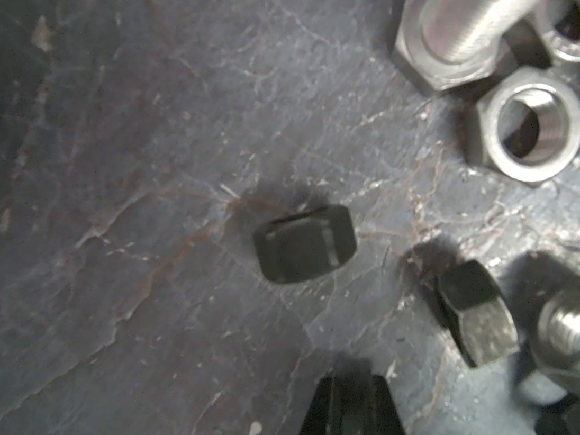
| depth to the surface at <577, 253> | 8.4 cm |
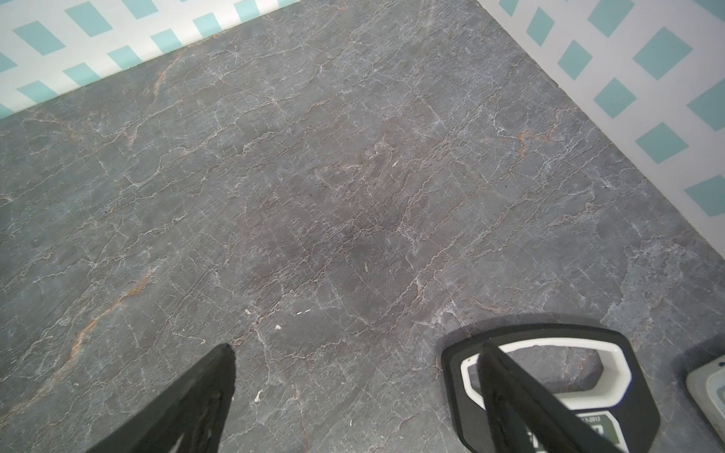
| depth to the surface at <274, 185> | 25.5 cm |
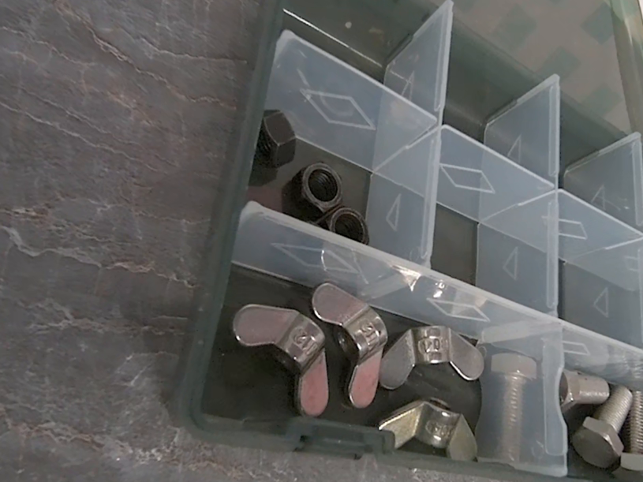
| depth to the surface at <605, 442> | 27.0 cm |
